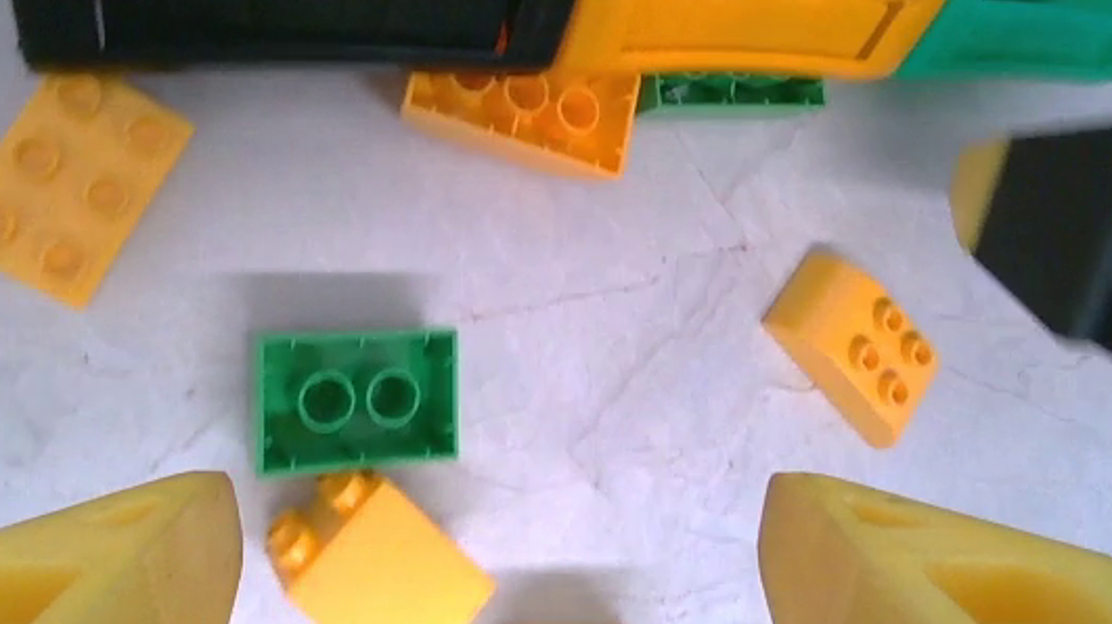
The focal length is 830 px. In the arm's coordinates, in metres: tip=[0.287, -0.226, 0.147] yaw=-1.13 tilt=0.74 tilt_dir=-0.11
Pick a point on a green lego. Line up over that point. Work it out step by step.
Green lego: pixel (357, 403)
Where the gripper would land: (296, 427)
Error right in the image ≈ 0.014 m
Error up in the image ≈ 0.006 m
Image right, in the arm's axes = (cos(yaw), sin(yaw)) = (cos(-1.13), sin(-1.13)) = (0.427, -0.904)
Image up, in the arm's axes = (-sin(yaw), cos(yaw)) = (0.904, 0.427)
Move = error right * image right + error up * image up = 0.014 * (0.427, -0.904) + 0.006 * (0.904, 0.427) = (0.011, -0.010) m
Target = tip + move = (0.287, -0.226) + (0.011, -0.010) = (0.298, -0.236) m
Length of the move = sqrt(0.011^2 + (-0.010)^2) = 0.015 m
Lined up before moving (within 0.02 m)? 0.015 < 0.02, so yes
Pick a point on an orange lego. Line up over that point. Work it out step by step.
Orange lego: pixel (377, 576)
Where the gripper would land: (296, 427)
Error right in the image ≈ 0.015 m
Error up in the image ≈ -0.031 m
Image right, in the arm's axes = (cos(yaw), sin(yaw)) = (cos(-1.13), sin(-1.13)) = (0.427, -0.904)
Image up, in the arm's axes = (-sin(yaw), cos(yaw)) = (0.904, 0.427)
Move = error right * image right + error up * image up = 0.015 * (0.427, -0.904) + (-0.031) * (0.904, 0.427) = (-0.022, -0.027) m
Target = tip + move = (0.287, -0.226) + (-0.022, -0.027) = (0.265, -0.253) m
Length of the move = sqrt((-0.022)^2 + (-0.027)^2) = 0.035 m
Lined up before moving (within 0.02 m)? 0.035 >= 0.02, so no
